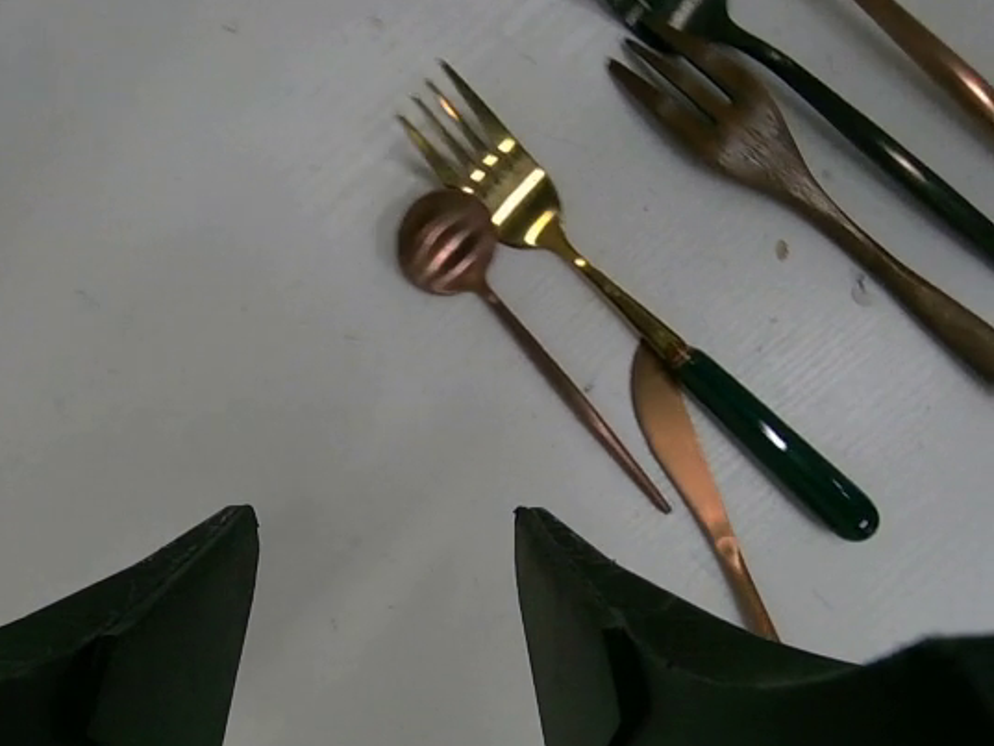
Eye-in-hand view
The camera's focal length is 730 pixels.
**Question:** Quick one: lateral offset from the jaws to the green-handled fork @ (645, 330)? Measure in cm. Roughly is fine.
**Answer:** It comes to 8 cm to the right.

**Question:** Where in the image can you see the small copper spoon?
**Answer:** (543, 360)

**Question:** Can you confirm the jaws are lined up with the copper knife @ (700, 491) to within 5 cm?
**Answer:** No

